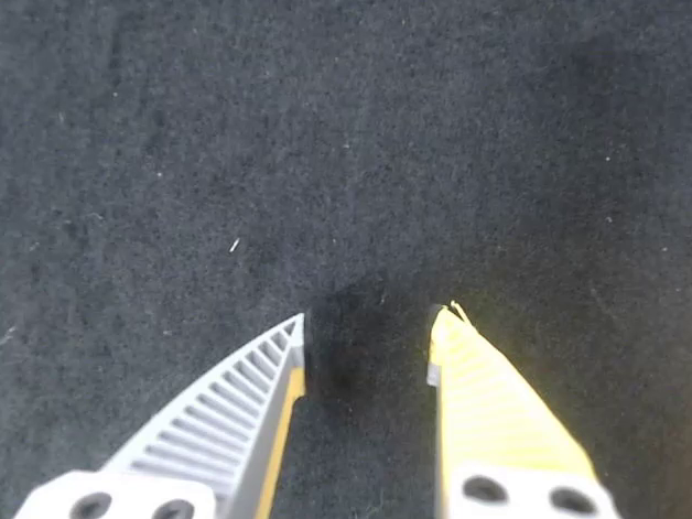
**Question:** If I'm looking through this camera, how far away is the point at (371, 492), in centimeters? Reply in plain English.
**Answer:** The point at (371, 492) has a depth from the camera of 13.8 cm.

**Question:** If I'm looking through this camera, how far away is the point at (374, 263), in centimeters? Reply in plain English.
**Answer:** The point at (374, 263) has a depth from the camera of 13.8 cm.

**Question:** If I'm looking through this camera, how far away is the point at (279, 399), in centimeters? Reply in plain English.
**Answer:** The point at (279, 399) has a depth from the camera of 9.9 cm.

